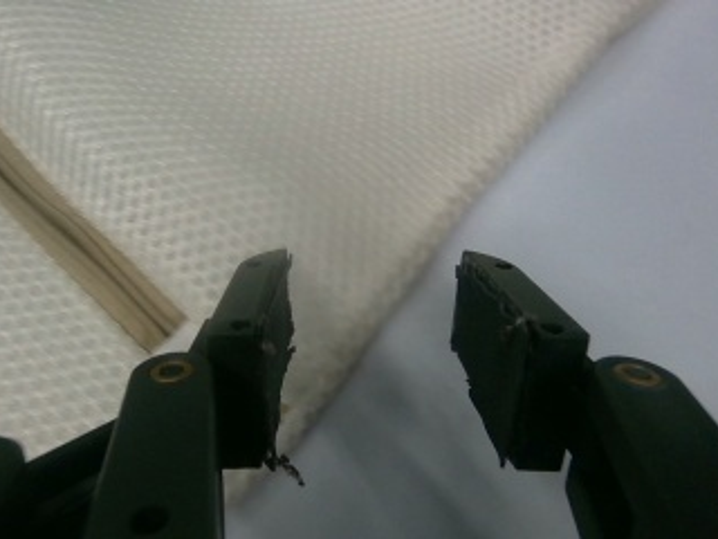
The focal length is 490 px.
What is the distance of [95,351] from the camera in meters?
0.118

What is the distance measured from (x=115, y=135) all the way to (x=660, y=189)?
16.9cm

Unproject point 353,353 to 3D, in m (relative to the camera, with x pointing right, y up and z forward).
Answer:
(-0.002, -0.022, 0.127)

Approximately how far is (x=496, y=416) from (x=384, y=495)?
0.048 metres

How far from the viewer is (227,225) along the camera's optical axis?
0.133m

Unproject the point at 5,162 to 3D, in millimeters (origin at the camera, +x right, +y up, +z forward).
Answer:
(-104, 31, 136)

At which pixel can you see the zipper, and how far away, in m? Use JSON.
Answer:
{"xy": [16, 178], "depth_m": 0.134}

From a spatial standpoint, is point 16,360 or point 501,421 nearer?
point 501,421

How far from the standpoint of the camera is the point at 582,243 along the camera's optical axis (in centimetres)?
15.0

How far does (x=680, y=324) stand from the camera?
0.142 metres

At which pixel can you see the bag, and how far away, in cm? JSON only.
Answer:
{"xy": [243, 135], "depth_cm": 14.7}

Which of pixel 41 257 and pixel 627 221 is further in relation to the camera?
pixel 627 221

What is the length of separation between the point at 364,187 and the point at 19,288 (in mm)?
99

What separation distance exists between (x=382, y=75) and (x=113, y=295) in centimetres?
11.0

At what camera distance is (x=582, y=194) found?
0.514 ft

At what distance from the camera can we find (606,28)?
0.178 m

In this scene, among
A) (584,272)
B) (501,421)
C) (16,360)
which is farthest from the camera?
(584,272)

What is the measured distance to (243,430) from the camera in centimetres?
7.3

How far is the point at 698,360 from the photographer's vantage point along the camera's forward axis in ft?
0.453
